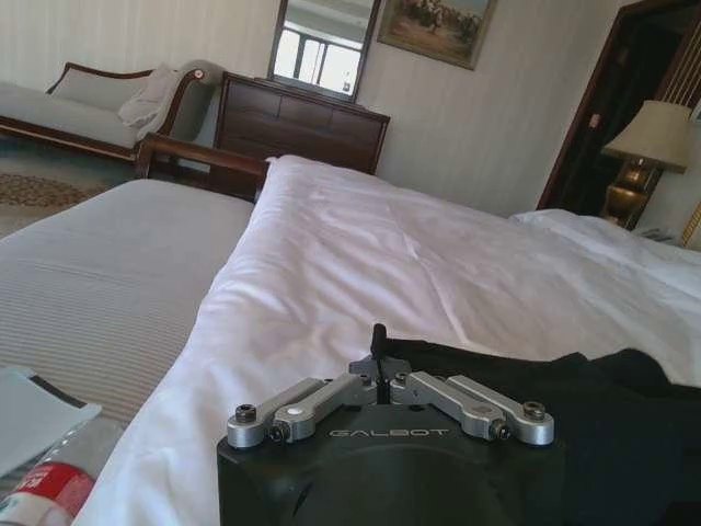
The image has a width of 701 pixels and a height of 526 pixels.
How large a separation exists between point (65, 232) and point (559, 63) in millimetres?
3728

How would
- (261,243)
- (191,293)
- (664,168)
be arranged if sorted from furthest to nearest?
(664,168) → (191,293) → (261,243)

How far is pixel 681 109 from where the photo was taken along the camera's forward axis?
221.2cm

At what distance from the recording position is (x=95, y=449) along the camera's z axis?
0.393 metres

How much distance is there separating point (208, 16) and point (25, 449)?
3.461 meters

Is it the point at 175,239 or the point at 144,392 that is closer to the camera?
the point at 144,392

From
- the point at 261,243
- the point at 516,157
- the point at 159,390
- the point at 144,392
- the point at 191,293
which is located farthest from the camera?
the point at 516,157

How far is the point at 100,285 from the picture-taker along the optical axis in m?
0.760

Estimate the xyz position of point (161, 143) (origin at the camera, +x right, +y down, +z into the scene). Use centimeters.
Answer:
(-70.1, -46.0, 157.4)

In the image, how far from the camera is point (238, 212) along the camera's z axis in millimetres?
1442

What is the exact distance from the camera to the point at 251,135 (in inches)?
117.67

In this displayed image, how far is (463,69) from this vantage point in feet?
11.139

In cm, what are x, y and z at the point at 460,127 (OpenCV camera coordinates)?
(88.5, -116.0, 354.9)

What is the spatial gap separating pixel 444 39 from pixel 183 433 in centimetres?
362.6

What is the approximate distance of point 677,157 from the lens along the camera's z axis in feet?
7.396

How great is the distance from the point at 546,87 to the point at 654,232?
179.9cm

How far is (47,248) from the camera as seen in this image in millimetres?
838

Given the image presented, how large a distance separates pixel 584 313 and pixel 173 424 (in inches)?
28.67

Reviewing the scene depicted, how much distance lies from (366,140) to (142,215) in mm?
2168

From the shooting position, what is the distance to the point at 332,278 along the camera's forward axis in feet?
2.055

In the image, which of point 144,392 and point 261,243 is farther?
point 261,243

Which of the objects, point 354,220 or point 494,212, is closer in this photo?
point 354,220

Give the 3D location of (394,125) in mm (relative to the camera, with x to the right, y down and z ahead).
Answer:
(340, -1162, 3505)
